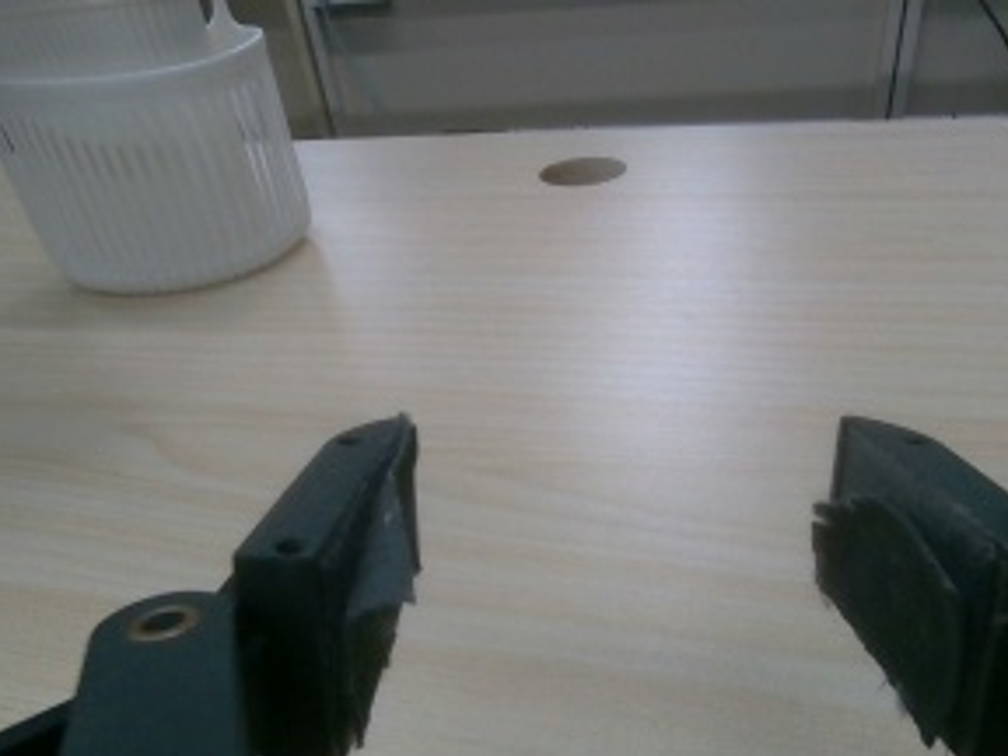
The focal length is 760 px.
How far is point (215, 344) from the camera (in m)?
0.306
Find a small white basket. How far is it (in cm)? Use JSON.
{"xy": [145, 155], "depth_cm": 31.2}
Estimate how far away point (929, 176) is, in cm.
37.1
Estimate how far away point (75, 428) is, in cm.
26.6
